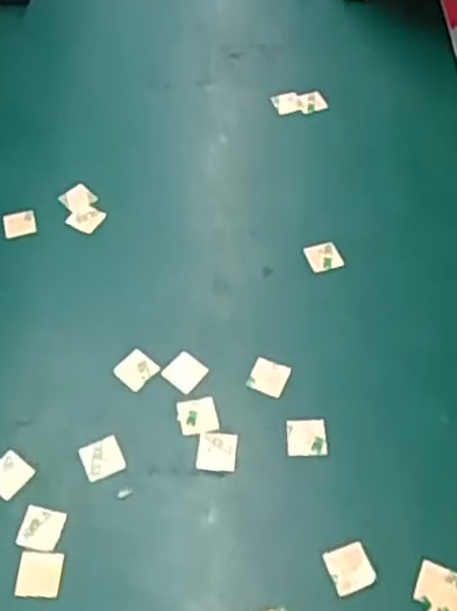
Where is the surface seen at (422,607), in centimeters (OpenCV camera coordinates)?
(6.8, 10.6, 30.9)

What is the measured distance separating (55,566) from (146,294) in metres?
0.124

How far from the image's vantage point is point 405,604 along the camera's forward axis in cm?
30.9

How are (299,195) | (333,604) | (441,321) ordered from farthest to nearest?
(299,195)
(441,321)
(333,604)

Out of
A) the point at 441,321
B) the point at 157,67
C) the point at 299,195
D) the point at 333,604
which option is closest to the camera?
the point at 333,604

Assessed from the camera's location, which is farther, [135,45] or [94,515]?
[135,45]

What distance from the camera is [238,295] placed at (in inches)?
15.27

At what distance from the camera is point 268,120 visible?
45.6cm

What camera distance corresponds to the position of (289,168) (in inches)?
16.95

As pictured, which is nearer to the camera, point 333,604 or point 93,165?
point 333,604

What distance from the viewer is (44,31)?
1.675 feet

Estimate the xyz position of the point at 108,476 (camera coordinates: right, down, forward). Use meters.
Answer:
(-0.048, 0.067, 0.336)

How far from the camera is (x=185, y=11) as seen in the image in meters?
0.514

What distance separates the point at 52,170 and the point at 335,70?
0.177m

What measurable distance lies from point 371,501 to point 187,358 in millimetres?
96

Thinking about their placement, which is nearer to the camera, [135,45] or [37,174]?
[37,174]

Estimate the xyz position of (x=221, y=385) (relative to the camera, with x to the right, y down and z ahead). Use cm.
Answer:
(-0.3, 3.4, 35.9)

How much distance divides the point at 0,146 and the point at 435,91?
251 millimetres

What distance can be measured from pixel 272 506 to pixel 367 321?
9.7 cm

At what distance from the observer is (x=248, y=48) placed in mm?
490

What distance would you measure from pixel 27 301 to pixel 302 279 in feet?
0.423

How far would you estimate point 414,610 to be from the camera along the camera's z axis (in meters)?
0.308

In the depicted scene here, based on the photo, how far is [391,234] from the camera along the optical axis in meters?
0.405
